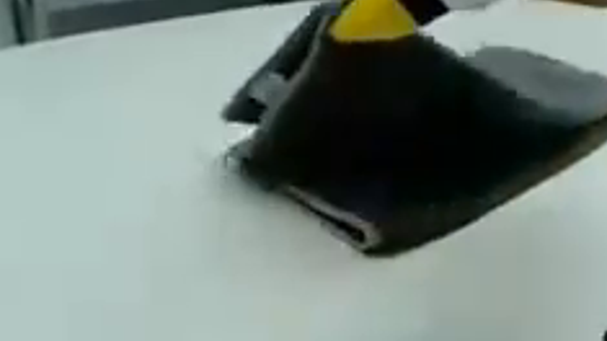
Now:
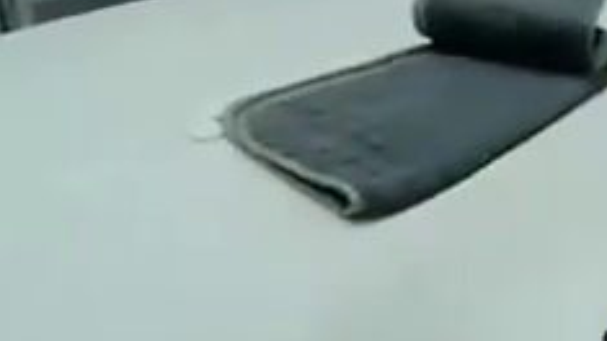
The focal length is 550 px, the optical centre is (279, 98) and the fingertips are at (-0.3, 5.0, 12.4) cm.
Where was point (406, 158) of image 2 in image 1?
[422, 196]
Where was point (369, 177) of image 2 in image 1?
[385, 213]
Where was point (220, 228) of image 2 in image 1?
[238, 254]
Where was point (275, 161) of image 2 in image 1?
[291, 191]
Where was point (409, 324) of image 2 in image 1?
out of view
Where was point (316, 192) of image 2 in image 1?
[331, 224]
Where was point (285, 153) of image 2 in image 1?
[301, 184]
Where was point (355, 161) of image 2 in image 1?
[371, 196]
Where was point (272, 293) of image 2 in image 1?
[288, 320]
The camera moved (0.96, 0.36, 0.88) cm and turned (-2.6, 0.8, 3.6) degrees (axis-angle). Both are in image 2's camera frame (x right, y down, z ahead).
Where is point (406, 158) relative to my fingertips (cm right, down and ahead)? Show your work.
Same point in image 1: (422, 196)
Lens distortion: too large to triangulate
Depth by eye ≈ 30.7 cm
Right of the camera ≈ 7.3 cm
Down from the camera ≈ 3.5 cm
From the fingertips = (right, down, depth) - fingertips = (7.3, 3.5, 30.7) - (-0.3, 5.0, 12.4) = (7.6, -1.5, 18.3) cm
Between the fingers? no
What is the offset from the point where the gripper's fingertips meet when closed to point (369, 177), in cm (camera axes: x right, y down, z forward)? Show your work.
Same point in image 1: (385, 213)
Lens distortion: too large to triangulate
Depth by eye ≈ 28.8 cm
Right of the camera = (x - centre x) × depth / focal length = (369 - 279) × 28.8 / 550 = 4.7 cm
Down from the camera = (y - centre y) × depth / focal length = (177 - 98) × 28.8 / 550 = 4.1 cm
From the fingertips = (right, down, depth) - fingertips = (4.7, 4.1, 28.8) - (-0.3, 5.0, 12.4) = (5.0, -0.9, 16.4) cm
Between the fingers? no
